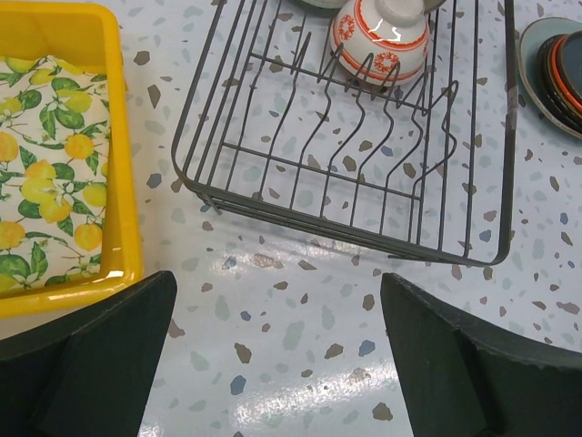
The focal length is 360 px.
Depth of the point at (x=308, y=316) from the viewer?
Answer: About 0.326 meters.
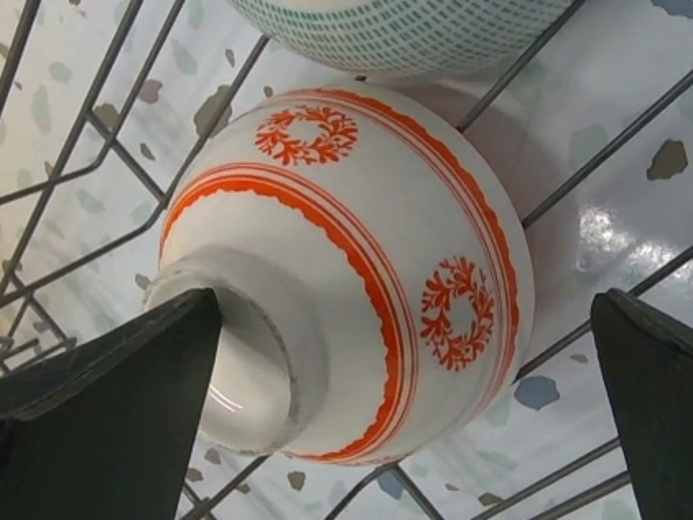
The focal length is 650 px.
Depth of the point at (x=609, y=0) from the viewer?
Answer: About 0.154 meters.
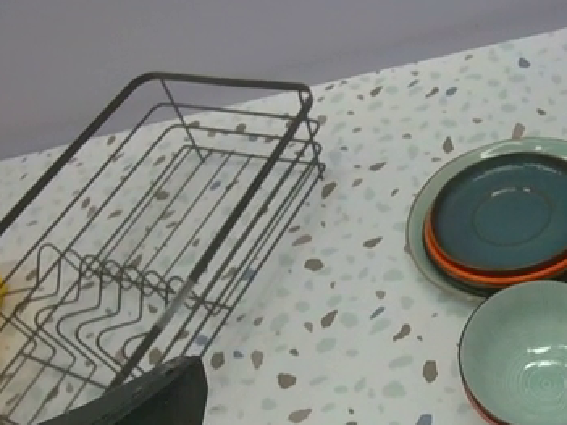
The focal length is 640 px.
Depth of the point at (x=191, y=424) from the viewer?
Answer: About 0.141 meters.
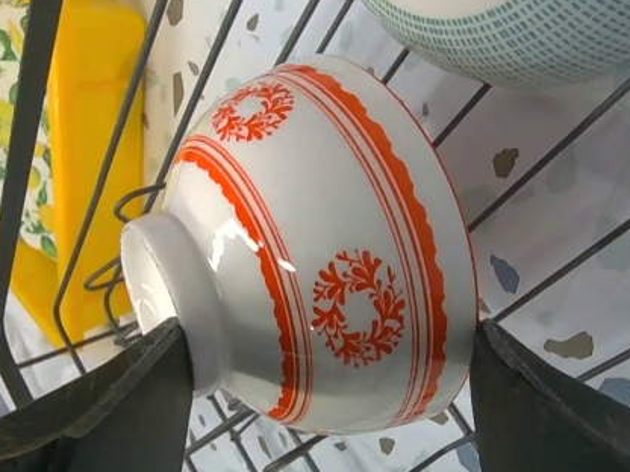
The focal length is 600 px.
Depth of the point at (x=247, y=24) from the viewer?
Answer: About 0.292 meters.
